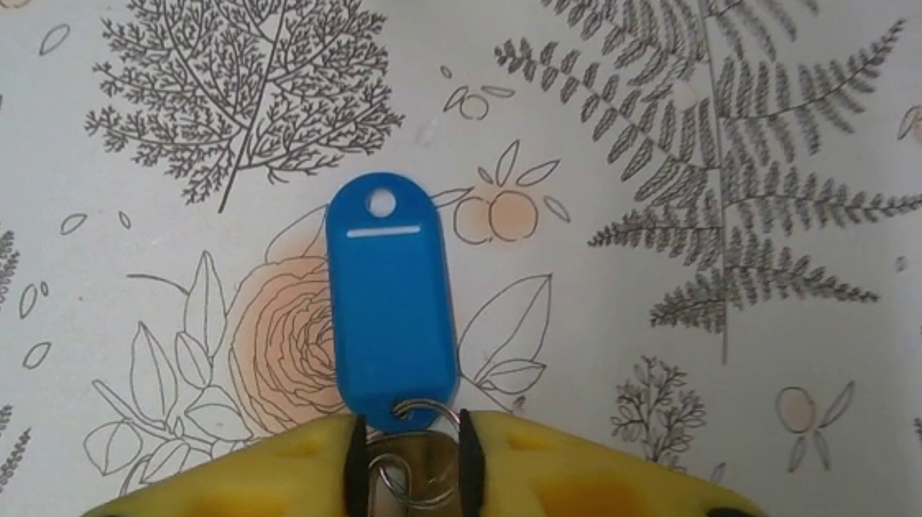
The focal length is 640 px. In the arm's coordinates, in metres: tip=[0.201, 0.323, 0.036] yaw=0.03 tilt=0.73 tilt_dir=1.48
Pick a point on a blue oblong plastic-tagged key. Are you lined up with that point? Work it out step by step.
Blue oblong plastic-tagged key: pixel (388, 273)
Going straight down, the gripper lands at: (398, 432)
Offset right in the image ≈ -0.002 m
Offset up in the image ≈ 0.029 m
Image right, in the arm's axes = (cos(yaw), sin(yaw)) = (cos(0.03), sin(0.03)) = (1.000, 0.030)
Image up, in the arm's axes = (-sin(yaw), cos(yaw)) = (-0.030, 1.000)
Move = offset right · image right + offset up · image up = -0.002 · (1.000, 0.030) + 0.029 · (-0.030, 1.000) = (-0.003, 0.029) m
Target = tip + move = (0.201, 0.323) + (-0.003, 0.029) = (0.198, 0.352) m
Length of the move = √((-0.003)² + 0.029²) = 0.029 m
Lined up (within 0.02 m)? 0.029 ≥ 0.02, so no
